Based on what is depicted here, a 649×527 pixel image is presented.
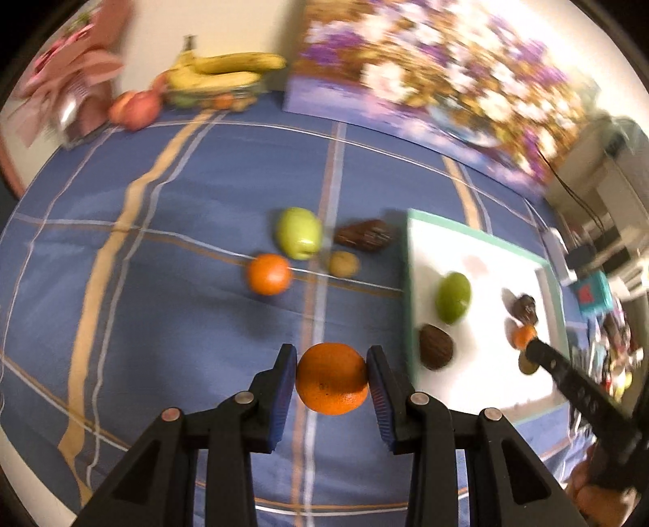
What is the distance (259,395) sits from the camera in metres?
0.079

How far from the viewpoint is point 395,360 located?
20.8cm

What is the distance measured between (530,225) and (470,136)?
0.705ft

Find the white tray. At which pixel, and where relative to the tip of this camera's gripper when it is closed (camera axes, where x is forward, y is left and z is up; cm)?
(489, 260), offset (15.7, -21.9, 6.9)

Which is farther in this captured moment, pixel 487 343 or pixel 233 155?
pixel 233 155

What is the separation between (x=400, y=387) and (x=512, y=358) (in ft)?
0.830

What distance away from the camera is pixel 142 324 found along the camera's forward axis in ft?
0.562

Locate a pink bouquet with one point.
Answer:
[73,89]

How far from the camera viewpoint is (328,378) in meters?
0.108

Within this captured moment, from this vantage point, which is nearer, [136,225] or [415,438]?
[415,438]

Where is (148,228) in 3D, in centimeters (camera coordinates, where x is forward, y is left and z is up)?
(20.6, 18.8, 5.9)

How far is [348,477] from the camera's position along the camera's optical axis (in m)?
0.156

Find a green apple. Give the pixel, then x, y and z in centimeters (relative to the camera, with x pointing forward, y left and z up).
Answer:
(299, 238), at (20.5, 2.4, 3.9)

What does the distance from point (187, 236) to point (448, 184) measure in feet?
1.185

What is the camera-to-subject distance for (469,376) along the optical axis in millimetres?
214

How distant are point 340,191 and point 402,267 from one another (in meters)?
0.111

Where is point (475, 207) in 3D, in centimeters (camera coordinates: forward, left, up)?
(32.1, -22.6, 11.9)

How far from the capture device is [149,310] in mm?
177

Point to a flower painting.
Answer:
(438, 77)

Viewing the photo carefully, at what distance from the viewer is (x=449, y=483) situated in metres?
0.040

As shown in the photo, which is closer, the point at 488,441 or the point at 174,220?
the point at 488,441

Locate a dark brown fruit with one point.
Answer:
(365,240)

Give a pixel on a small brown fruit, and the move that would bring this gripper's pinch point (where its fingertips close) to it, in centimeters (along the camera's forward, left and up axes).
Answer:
(343, 264), offset (8.6, -1.3, 5.3)
